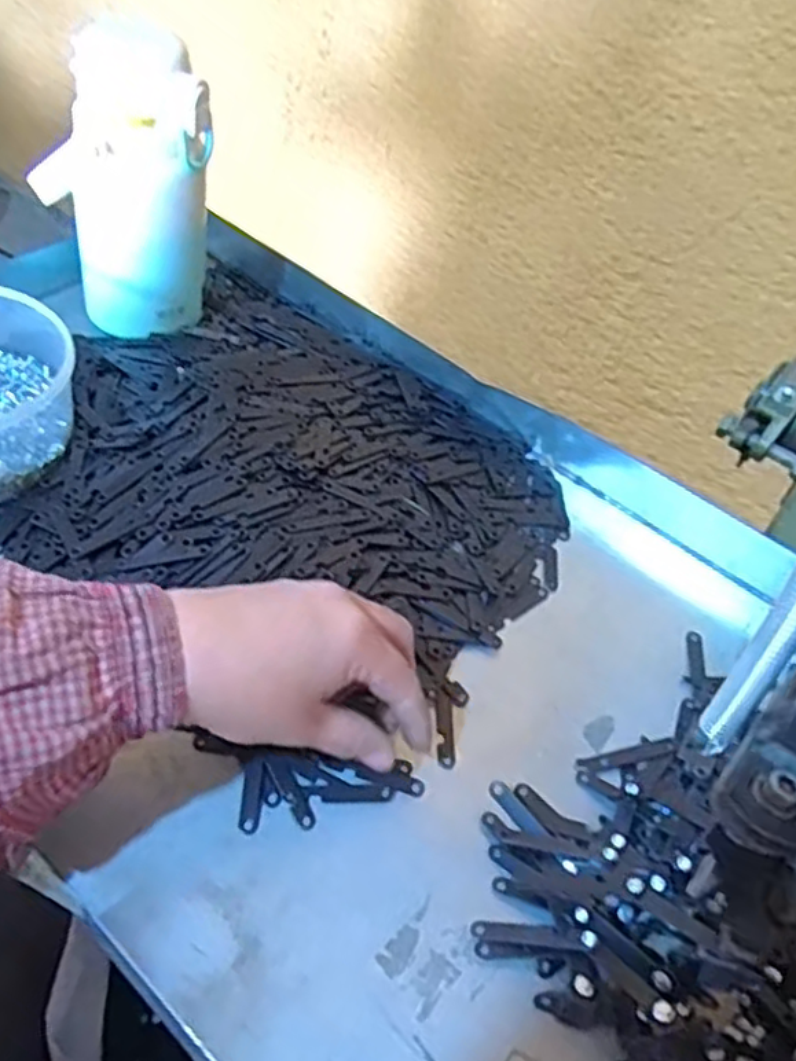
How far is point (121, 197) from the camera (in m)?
0.526
